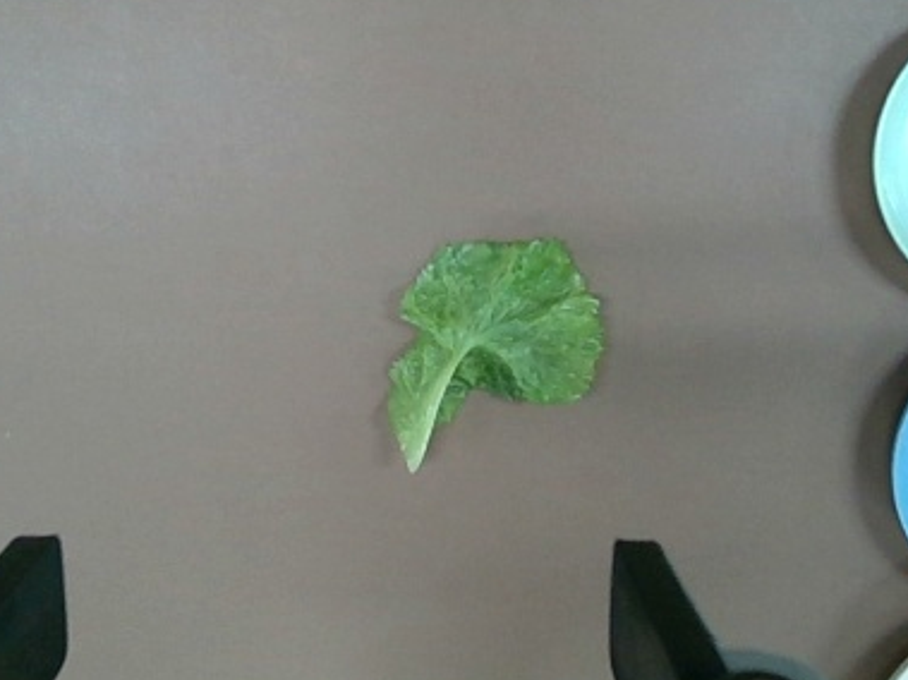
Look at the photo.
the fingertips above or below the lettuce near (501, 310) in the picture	below
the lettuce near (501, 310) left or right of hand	right
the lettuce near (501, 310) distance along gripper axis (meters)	0.440
